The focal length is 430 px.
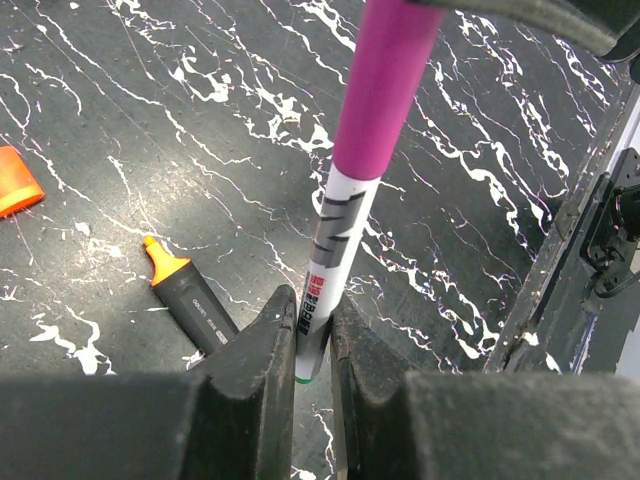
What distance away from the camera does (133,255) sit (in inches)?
10.39

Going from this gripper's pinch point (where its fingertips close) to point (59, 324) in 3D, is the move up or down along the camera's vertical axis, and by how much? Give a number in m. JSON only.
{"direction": "down", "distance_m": 0.028}

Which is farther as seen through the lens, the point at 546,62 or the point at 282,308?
the point at 546,62

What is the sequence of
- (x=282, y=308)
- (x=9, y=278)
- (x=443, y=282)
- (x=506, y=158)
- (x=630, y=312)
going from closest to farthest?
(x=282, y=308)
(x=9, y=278)
(x=443, y=282)
(x=506, y=158)
(x=630, y=312)

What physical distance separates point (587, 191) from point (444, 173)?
223 millimetres

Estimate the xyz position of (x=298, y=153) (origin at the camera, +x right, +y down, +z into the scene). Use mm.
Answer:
(-16, -66, 333)

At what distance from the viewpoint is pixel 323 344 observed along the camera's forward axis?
12.8 centimetres

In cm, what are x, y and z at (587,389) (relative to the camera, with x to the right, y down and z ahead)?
(2.1, 1.2, 3.3)

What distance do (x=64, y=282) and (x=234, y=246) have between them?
0.337 ft

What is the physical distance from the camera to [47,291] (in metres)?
0.239

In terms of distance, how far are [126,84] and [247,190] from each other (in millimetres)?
104

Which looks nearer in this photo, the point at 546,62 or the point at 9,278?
the point at 9,278

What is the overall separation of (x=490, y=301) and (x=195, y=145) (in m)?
0.288

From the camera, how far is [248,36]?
33.2 cm

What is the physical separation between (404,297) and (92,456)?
1.095ft

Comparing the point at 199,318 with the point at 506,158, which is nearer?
the point at 199,318

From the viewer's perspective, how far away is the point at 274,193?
1.037 ft

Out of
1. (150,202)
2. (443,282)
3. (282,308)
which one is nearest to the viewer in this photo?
(282,308)

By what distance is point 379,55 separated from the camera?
65 mm

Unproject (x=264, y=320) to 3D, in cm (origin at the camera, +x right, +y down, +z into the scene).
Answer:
(-1.4, 2.1, 11.1)

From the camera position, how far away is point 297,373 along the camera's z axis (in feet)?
0.431

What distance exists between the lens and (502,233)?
421mm

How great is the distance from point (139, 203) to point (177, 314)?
2.92 inches

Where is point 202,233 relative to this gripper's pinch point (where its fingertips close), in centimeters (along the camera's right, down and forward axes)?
(-7.5, -2.3, 13.7)

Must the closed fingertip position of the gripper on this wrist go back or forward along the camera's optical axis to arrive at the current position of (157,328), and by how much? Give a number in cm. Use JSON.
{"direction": "forward", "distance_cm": 11.3}

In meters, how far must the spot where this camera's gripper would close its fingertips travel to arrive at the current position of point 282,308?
0.029

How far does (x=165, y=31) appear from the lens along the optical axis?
0.992ft
